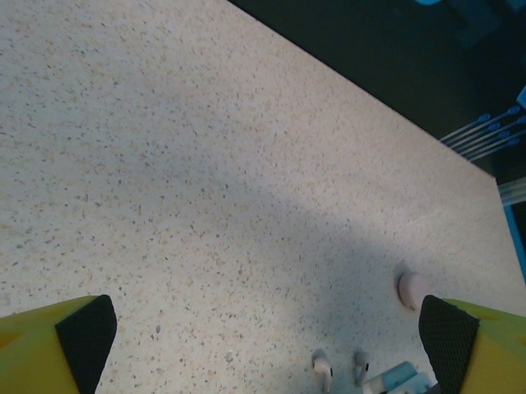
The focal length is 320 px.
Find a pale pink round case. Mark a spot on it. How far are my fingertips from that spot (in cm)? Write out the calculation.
Where the fingertips would meet: pixel (267, 313), depth: about 9.3 cm
Pale pink round case: pixel (411, 290), depth: about 39.5 cm
Ahead = object depth - fingertip depth = 39.5 - 9.3 = 30.2 cm
Right of the fingertips: about 18.3 cm
Down from the fingertips: about 8.2 cm
Total distance = sqrt(ahead^2 + right^2 + down^2) = sqrt(30.2^2 + 18.3^2 + 8.2^2) = 36.3 cm
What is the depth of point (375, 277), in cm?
39.3
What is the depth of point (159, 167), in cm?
28.6
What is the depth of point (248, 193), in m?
0.330
